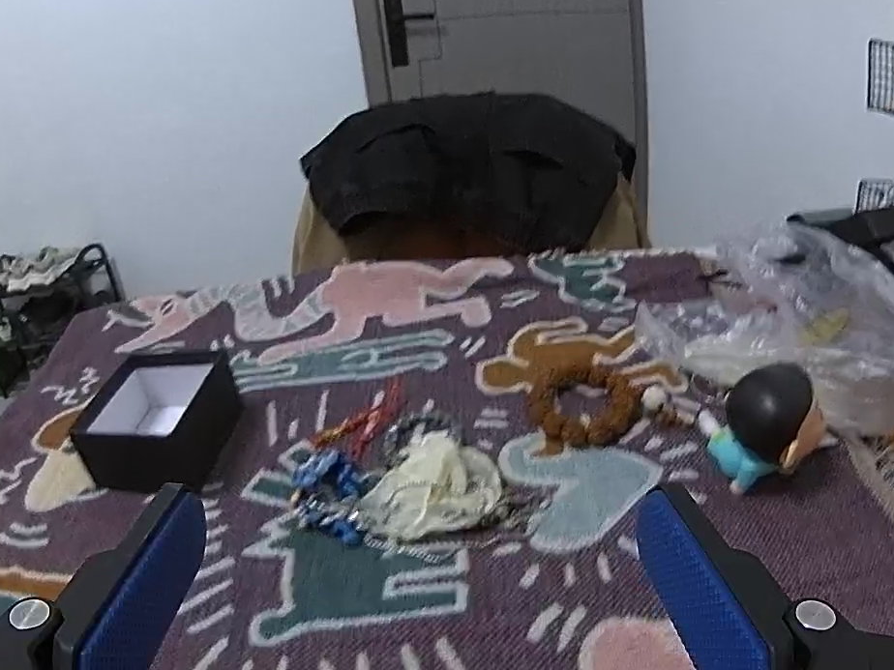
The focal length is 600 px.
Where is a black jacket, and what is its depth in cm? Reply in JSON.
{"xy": [469, 178], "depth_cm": 86.0}
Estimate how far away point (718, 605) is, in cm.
7.8
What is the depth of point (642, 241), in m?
0.877
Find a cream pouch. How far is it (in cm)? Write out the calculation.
Pixel: (435, 487)
Edges: (360, 501), (498, 469)
Size in the image = sqrt((498 - 360)^2 + (501 - 469)^2) = 142 px
Actual size: about 9.6 cm
Depth = focal length * actual size / size in the image = 600 * 9.6 / 142 = 40.6 cm
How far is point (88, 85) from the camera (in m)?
1.657
